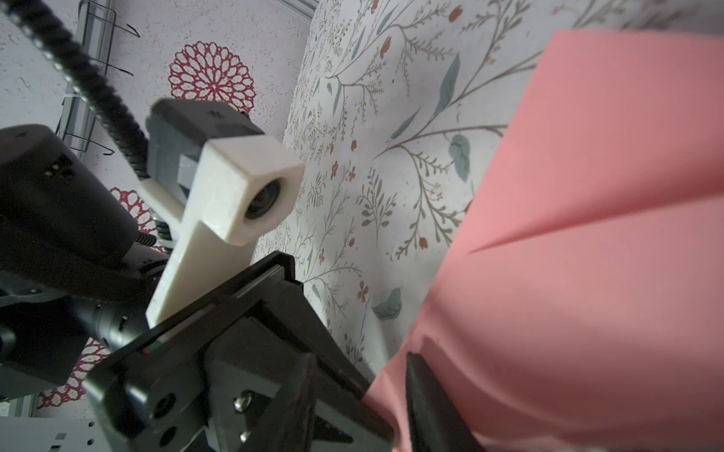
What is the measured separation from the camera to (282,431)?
6.2cm

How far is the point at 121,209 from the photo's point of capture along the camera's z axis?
0.480 feet

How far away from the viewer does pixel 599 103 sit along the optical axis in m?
0.060

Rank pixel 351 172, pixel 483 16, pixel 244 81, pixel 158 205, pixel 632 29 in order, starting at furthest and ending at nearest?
pixel 244 81 > pixel 351 172 > pixel 483 16 > pixel 158 205 > pixel 632 29

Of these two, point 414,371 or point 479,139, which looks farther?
point 479,139

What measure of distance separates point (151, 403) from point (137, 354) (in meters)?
0.018

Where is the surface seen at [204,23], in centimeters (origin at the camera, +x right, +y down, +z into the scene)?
(-33.9, -40.7, 55.0)

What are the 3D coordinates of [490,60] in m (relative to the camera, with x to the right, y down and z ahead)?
(0.054, -0.065, 0.108)

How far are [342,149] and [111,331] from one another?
194 millimetres

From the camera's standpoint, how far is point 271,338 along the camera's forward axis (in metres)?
0.113

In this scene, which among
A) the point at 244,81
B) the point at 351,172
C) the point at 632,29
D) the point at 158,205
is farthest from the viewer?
the point at 244,81

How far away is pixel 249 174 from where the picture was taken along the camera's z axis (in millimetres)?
77

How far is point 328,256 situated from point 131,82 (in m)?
0.606

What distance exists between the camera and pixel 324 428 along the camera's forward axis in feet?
0.376

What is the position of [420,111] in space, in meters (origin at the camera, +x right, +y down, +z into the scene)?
(0.033, -0.060, 0.146)

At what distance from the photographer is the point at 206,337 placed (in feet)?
0.341

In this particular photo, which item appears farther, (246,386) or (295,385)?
(246,386)

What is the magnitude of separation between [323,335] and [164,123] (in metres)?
0.099

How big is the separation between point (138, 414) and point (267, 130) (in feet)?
2.109

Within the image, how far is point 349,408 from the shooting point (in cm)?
10.5

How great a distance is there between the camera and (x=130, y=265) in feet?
0.484

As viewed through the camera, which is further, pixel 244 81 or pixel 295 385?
pixel 244 81

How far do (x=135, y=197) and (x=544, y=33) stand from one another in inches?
28.65
